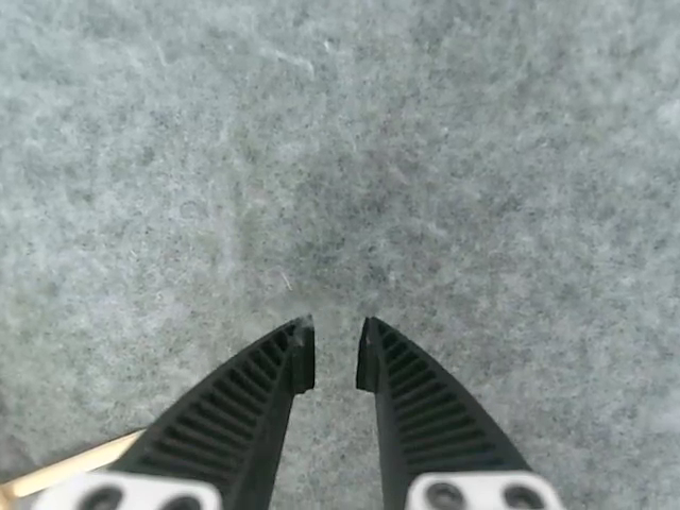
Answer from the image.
* **lens-to-spot at pixel (320, 490) distance (inches):** 6
* **lens-to-spot at pixel (232, 261) distance (inches):** 6
* **lens-to-spot at pixel (292, 386) distance (inches):** 4
* **lens-to-spot at pixel (524, 245) distance (inches):** 5
* **lens-to-spot at pixel (353, 454) distance (inches):** 6
